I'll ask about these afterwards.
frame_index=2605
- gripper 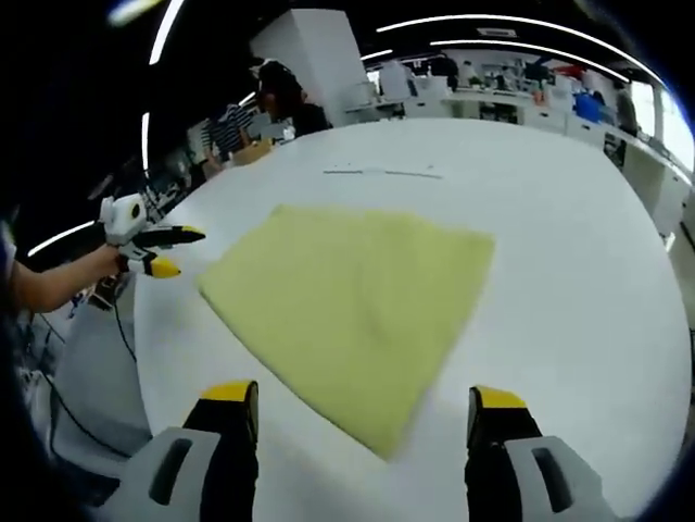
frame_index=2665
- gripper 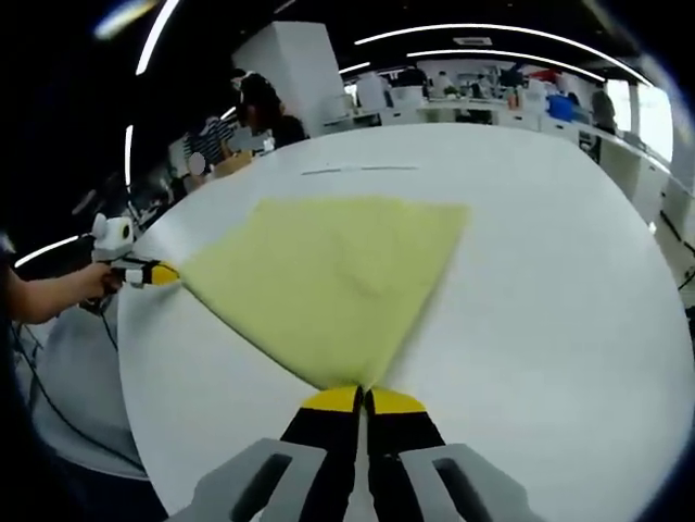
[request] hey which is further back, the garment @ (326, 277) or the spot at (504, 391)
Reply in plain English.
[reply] It would be the garment @ (326, 277).
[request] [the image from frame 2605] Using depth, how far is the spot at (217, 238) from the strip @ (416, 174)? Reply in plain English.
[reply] roughly 42.5 cm
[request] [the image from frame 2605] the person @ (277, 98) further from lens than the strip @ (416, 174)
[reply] Yes.
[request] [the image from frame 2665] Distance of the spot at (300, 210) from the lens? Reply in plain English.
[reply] About 33.1 cm.
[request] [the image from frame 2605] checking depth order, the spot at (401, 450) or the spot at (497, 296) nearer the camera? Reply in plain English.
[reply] Looks like the spot at (401, 450).
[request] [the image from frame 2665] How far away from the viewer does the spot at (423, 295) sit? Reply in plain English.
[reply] It's about 15.8 cm away.
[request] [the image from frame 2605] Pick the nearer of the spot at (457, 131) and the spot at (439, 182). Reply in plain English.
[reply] The closer one is the spot at (439, 182).
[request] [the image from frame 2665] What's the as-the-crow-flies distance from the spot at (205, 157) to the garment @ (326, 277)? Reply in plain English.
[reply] Approximately 202.5 cm.
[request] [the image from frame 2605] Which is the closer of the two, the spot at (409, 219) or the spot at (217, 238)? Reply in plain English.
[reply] Should be the spot at (409, 219).
